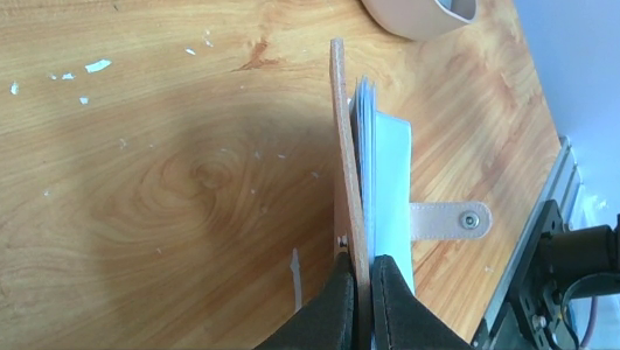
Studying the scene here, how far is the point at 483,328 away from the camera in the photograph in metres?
0.328

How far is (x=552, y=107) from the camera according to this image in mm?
692

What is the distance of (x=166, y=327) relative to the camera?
0.158 m

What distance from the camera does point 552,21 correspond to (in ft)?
2.138

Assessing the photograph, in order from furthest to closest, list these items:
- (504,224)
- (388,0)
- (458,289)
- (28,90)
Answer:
(504,224) → (458,289) → (388,0) → (28,90)

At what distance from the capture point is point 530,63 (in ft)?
2.005

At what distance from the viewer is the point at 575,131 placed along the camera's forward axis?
0.686 metres

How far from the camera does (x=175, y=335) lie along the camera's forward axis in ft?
0.524

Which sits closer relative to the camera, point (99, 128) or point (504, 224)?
point (99, 128)

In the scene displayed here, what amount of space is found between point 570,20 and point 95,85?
2.143ft

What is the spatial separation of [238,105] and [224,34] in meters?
0.030

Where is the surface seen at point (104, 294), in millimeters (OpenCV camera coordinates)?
(-57, 34, 148)

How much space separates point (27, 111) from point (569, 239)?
1.379 ft

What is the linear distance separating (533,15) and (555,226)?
1.056 feet

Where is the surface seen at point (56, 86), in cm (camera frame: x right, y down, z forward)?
(-7.1, -2.5, 15.4)

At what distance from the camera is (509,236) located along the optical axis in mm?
406

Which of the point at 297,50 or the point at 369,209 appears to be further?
the point at 297,50

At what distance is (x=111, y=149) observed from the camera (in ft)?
0.529

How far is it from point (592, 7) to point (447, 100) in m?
0.395

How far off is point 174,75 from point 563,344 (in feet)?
1.353

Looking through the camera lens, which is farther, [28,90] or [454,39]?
[454,39]

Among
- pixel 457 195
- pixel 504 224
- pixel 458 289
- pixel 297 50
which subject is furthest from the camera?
pixel 504 224

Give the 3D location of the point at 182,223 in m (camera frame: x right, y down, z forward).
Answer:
(-0.042, 0.016, 0.173)
